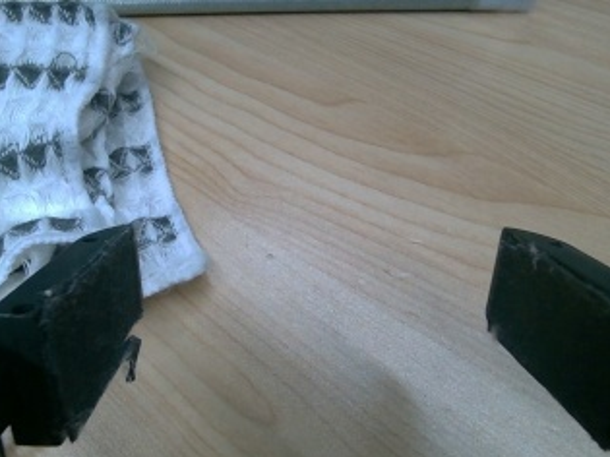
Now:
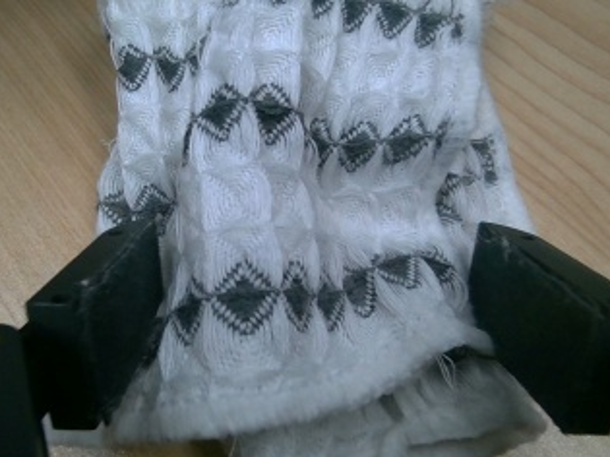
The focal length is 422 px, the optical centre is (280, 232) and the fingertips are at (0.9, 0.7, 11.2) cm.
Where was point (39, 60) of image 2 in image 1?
out of view
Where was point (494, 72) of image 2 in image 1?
[165, 101]
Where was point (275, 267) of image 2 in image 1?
out of view
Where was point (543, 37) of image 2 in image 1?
[205, 73]
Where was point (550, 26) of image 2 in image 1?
[212, 65]
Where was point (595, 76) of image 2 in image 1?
[237, 93]
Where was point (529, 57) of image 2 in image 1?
[193, 88]
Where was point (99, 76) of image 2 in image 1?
out of view
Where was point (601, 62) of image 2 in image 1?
[242, 84]
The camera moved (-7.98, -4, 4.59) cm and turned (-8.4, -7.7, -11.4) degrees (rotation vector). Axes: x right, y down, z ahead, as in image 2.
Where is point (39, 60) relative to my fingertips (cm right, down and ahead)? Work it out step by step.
Match in image 1: out of view, so can't triangulate
Depth ≈ 13.5 cm
Right of the camera = (x - centre x) * depth / focal length = (39 - 280) * 13.5 / 422 = -7.7 cm
Down from the camera = (y - centre y) * depth / focal length = (60 - 232) * 13.5 / 422 = -5.5 cm
From the fingertips = (right, down, depth) - fingertips = (-7.7, -5.5, 13.5) - (0.9, 0.7, 11.2) = (-8.6, -6.2, 2.3) cm
Between the fingers? no
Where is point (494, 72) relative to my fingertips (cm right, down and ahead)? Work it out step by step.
Match in image 1: (165, 101)
Lens distortion: small
Corrected for the turn = (165, 101) rotated by (8.4, 7.7, 11.4) degrees = (254, 18)
Parallax in x = 254 - 494 = -240 px
Pixels from centre = 254 - 280 = -26 px
Depth = (focal length * move right - pixels from centre * move ahead) / parallax = (422 * (-7.98) - (-26) * 4.59) / (-240) = (-3367.56 - (-119.34)) / (-240) = -3248.22 / (-240) = 13.5 cm
Right of the camera = (x - centre x) * depth / focal length = (494 - 280) * 13.5 / 422 = 6.8 cm
Down from the camera = (y - centre y) * depth / focal length = (72 - 232) * 13.5 / 422 = -5.1 cm
From the fingertips = (right, down, depth) - fingertips = (6.8, -5.1, 13.5) - (0.9, 0.7, 11.2) = (5.9, -5.8, 2.3) cm
Between the fingers? no
